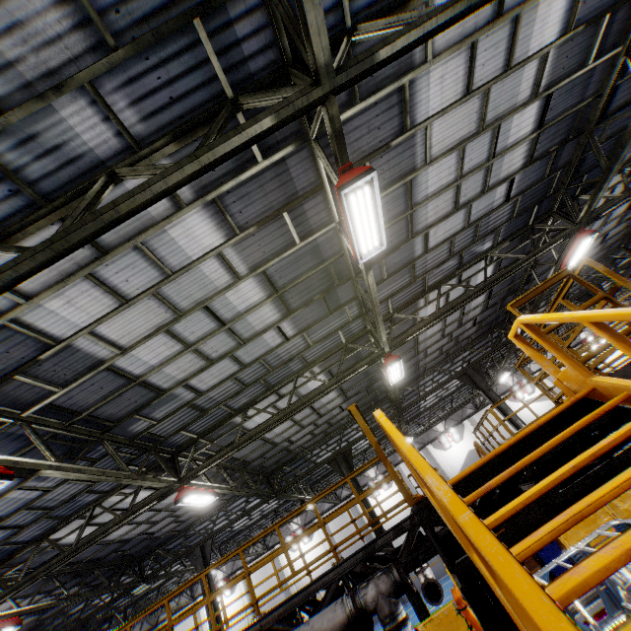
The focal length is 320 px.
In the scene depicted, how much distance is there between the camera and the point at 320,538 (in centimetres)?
2702

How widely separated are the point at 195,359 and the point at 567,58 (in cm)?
1055

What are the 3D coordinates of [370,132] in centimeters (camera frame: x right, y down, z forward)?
(99, -331, 570)

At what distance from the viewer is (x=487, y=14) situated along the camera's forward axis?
5.21m

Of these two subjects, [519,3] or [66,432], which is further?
[66,432]

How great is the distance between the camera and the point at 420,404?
2150 cm

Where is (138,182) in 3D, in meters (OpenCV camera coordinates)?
(-2.55, -1.91, 4.54)

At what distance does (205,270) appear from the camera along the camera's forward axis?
20.0 feet

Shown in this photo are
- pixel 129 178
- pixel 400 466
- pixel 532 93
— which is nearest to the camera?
pixel 129 178

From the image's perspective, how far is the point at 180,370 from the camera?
7.75 m

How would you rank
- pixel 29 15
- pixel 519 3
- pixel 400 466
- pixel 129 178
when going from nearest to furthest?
pixel 29 15
pixel 129 178
pixel 519 3
pixel 400 466

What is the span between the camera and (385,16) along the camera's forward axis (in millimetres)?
4387

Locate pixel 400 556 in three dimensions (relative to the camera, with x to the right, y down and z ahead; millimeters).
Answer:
(1751, 4948, 6477)

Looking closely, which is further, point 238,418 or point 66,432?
point 238,418

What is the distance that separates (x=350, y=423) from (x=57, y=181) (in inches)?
607

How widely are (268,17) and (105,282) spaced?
15.0 feet

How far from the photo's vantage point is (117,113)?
392 centimetres

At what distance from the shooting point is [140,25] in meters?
3.50

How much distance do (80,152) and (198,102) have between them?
5.38 feet

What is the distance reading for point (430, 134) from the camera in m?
6.27

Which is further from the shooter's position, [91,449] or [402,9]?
[91,449]

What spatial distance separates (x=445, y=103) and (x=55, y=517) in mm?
15091

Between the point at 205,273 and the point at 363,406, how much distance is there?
12.4 m
